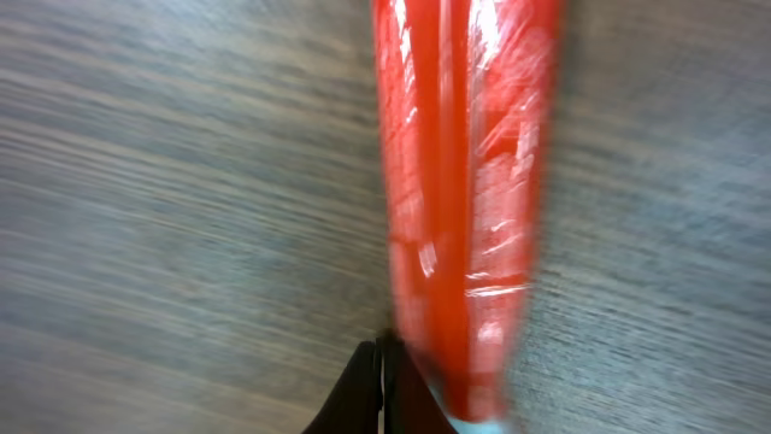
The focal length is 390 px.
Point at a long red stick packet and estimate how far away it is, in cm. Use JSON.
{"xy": [464, 50], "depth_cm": 6.8}
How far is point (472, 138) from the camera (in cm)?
7.3
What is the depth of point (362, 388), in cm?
6.8
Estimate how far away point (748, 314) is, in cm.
8.3
